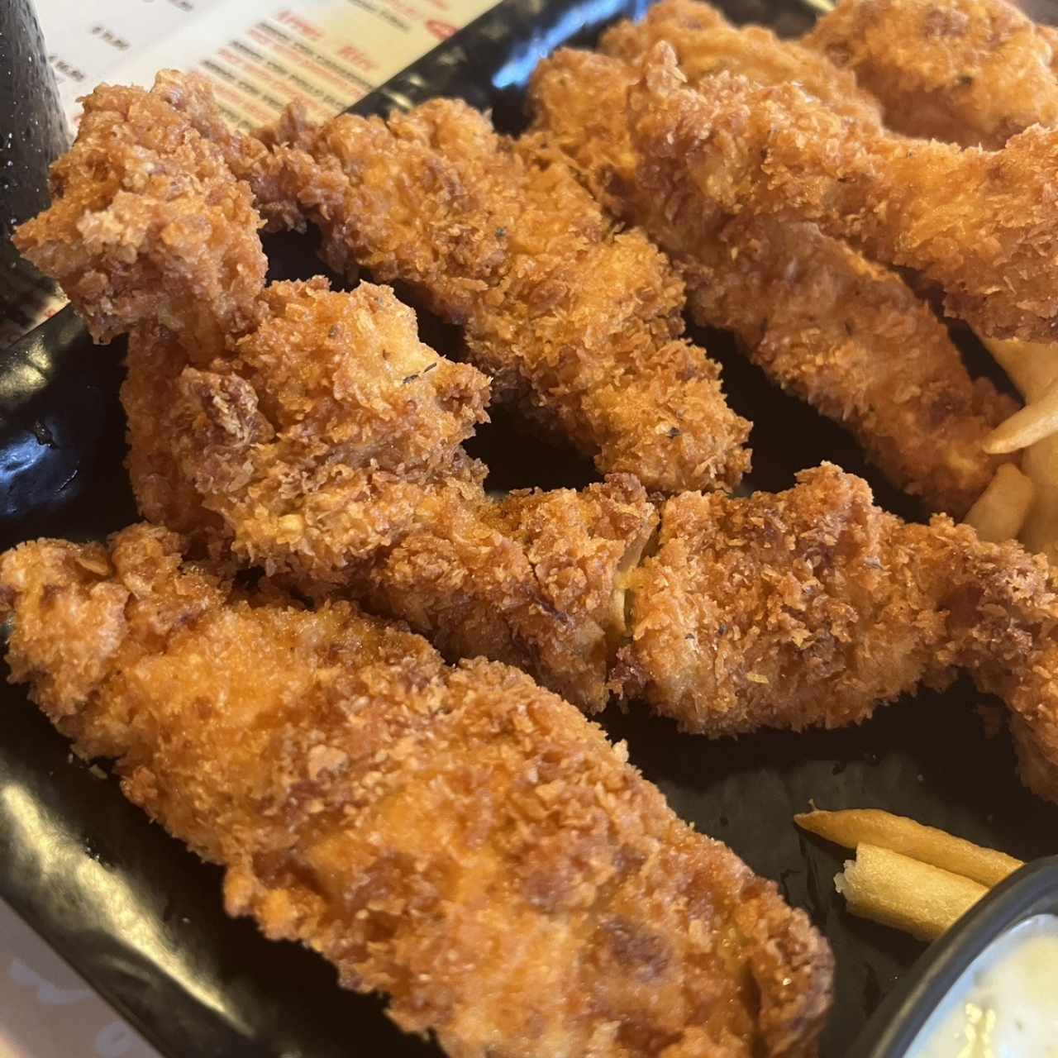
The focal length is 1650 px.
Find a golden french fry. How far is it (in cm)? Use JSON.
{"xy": [910, 842], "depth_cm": 30.3}
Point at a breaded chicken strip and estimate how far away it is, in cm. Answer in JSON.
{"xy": [343, 450], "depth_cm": 29.5}
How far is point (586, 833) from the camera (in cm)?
26.6
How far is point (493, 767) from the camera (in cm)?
27.2
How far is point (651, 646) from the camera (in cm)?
30.2
